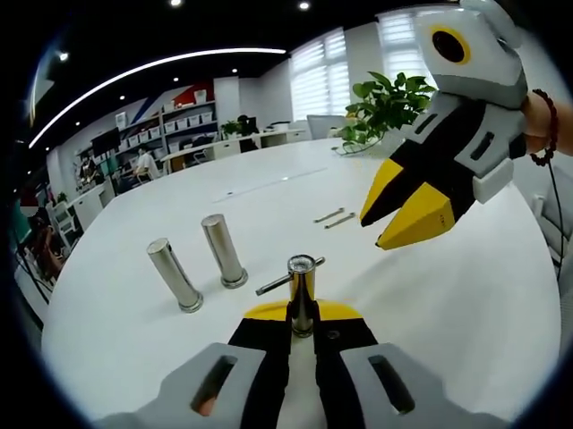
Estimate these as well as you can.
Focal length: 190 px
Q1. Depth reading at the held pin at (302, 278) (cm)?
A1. 8.8

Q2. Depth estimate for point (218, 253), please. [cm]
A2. 14.1

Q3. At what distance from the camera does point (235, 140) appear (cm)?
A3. 253.6

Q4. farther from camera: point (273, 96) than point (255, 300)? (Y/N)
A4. Y

